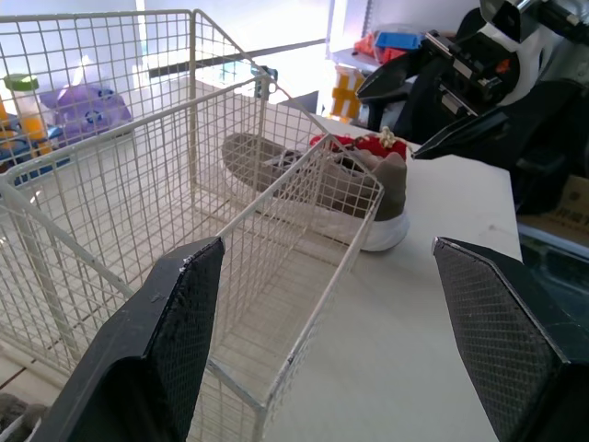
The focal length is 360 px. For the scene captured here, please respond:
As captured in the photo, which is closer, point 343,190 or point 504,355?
point 504,355

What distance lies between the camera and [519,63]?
0.27 m

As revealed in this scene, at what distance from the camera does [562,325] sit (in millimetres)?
60

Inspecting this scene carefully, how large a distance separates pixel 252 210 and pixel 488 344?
6.37 inches

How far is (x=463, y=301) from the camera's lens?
86 mm

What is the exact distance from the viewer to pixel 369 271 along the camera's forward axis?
41.1 centimetres

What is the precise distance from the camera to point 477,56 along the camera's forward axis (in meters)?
0.27

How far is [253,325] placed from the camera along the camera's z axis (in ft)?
1.07

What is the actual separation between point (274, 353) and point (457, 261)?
0.25m

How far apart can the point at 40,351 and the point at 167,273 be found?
0.27m

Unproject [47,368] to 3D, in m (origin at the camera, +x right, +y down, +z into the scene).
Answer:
(-0.183, 0.109, 0.262)

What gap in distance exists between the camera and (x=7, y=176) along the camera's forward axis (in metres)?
0.15

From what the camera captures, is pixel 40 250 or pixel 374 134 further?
pixel 374 134

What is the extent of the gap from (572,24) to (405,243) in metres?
0.28

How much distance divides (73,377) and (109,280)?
0.11 metres

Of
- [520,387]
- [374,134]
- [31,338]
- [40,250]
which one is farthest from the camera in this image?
[374,134]

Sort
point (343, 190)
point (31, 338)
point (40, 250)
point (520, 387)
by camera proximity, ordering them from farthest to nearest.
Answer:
point (343, 190)
point (31, 338)
point (40, 250)
point (520, 387)

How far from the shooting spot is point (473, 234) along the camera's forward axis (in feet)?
1.67

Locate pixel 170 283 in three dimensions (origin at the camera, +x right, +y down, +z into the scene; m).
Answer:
(-0.024, 0.012, 0.070)

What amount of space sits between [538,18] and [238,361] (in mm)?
341

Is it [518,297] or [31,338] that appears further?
[31,338]

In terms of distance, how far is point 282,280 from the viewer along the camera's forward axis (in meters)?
0.38

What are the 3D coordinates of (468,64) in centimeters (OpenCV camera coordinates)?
(13.0, -11.7, 27.2)
